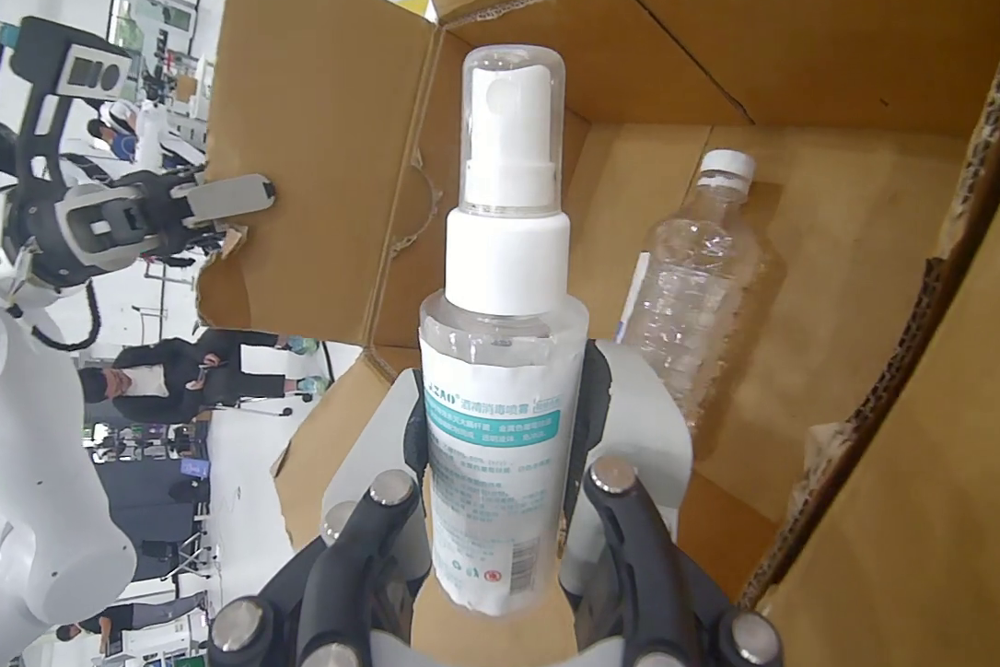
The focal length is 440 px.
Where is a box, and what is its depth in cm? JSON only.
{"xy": [877, 57], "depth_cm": 16.6}
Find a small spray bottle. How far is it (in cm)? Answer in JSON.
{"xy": [505, 334], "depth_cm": 9.3}
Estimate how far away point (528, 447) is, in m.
0.103
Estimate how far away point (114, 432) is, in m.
4.351
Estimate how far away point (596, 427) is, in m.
0.101
